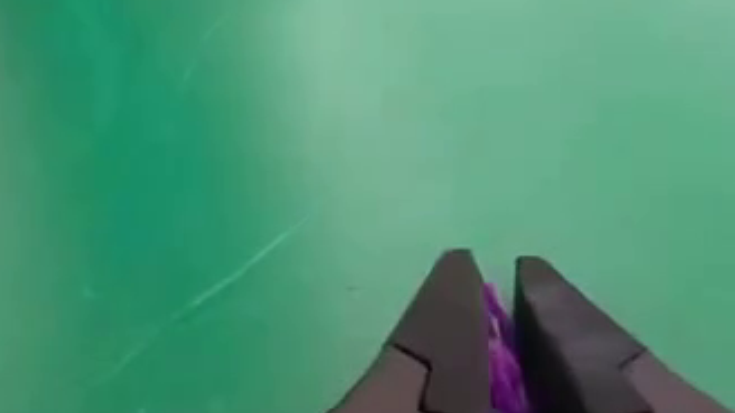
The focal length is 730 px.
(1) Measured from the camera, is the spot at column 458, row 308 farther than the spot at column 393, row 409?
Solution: yes
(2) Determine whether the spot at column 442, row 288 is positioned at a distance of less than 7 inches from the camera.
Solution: yes
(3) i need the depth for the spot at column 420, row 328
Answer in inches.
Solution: 3.2 inches
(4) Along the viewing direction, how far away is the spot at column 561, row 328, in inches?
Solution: 3.1 inches
